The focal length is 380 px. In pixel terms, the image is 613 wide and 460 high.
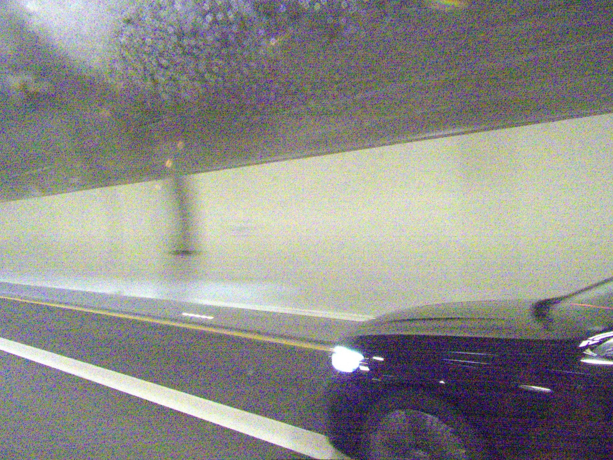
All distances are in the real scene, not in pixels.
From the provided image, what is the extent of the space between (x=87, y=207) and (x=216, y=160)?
595 cm

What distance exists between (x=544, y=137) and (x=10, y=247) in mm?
17924

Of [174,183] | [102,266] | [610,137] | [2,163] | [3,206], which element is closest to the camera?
[610,137]

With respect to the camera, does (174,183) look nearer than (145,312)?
No

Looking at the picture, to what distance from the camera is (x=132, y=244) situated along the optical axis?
10.7 m

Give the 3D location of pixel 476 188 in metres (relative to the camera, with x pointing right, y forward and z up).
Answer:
(2.66, 5.91, 0.63)

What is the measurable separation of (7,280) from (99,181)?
281 inches

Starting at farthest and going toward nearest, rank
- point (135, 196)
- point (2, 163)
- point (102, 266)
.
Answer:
point (2, 163), point (102, 266), point (135, 196)

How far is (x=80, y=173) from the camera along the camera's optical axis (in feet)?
37.6

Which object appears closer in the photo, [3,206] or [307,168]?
[307,168]

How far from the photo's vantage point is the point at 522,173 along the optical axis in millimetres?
5570

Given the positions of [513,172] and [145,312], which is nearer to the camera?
[513,172]

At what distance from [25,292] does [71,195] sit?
10.3ft

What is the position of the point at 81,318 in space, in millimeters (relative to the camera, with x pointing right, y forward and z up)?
(-4493, 7487, -1707)

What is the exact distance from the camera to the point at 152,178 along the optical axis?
986 centimetres

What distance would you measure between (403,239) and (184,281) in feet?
18.2

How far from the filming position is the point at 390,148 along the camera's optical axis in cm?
643

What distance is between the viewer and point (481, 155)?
18.9 feet

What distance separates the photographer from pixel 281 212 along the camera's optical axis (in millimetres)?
7921

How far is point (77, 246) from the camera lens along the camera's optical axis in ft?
40.2

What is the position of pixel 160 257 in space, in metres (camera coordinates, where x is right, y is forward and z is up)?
(-3.86, 9.93, -0.71)

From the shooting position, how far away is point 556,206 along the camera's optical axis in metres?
5.38

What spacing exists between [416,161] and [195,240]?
5.65 meters
